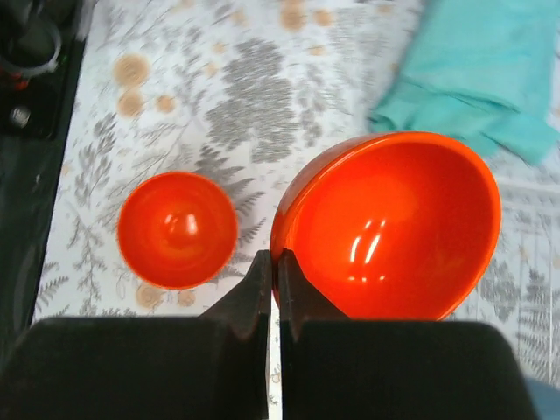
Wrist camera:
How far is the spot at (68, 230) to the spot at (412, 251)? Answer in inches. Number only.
13.9

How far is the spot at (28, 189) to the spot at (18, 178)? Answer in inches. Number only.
0.6

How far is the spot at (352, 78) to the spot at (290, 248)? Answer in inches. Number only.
12.6

